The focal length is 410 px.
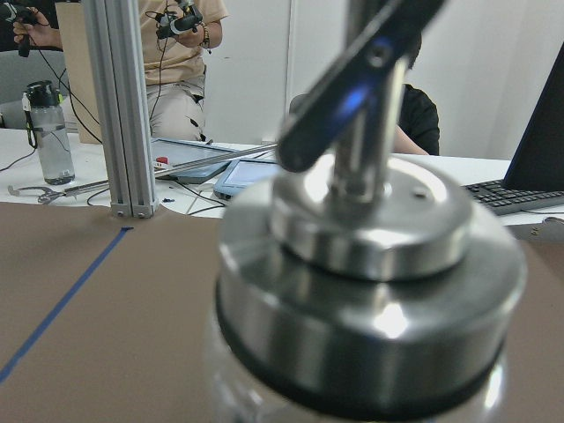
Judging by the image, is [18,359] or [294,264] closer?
[294,264]

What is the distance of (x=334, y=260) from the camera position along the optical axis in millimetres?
128

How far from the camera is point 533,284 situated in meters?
0.532

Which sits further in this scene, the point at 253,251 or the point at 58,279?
the point at 58,279

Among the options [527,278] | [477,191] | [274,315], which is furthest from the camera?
[477,191]

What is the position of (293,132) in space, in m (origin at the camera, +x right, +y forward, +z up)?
(0.003, 0.117, 0.022)

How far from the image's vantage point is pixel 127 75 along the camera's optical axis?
21.07 inches

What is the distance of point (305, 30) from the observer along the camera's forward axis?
226.6 cm

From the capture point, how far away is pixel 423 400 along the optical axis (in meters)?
0.126

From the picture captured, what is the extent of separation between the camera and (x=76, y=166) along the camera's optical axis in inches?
42.80

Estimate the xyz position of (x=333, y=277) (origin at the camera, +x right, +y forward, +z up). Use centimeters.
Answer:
(1.6, 13.0, -2.1)

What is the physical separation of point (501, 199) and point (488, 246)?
93.3cm

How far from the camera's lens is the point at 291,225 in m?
0.135

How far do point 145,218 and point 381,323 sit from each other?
566 mm

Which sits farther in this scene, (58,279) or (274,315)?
(58,279)

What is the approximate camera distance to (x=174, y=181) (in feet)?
3.327

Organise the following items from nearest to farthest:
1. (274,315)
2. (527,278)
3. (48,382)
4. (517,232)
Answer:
1. (274,315)
2. (48,382)
3. (527,278)
4. (517,232)

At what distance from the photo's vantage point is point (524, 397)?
0.374m

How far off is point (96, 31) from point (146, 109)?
113mm

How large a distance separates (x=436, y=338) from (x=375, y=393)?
0.025 metres

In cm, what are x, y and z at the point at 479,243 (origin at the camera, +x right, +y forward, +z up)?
(7.1, 14.7, -1.2)

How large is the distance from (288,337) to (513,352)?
399 millimetres

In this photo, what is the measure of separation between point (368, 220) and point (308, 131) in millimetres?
36
